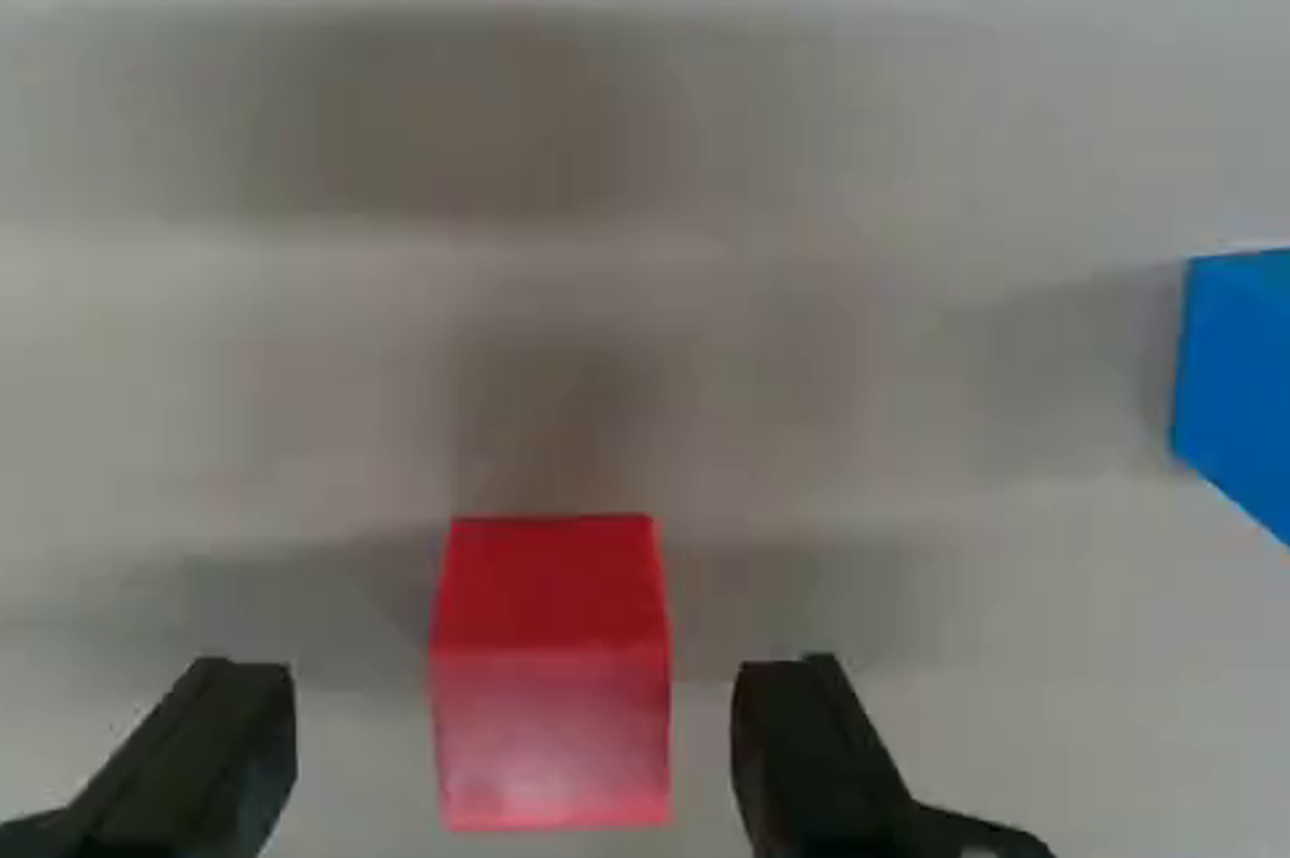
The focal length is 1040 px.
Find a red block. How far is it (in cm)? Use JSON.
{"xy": [553, 667], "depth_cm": 14.5}
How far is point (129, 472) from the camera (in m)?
0.17
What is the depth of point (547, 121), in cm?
15.2
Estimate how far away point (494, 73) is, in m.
0.15
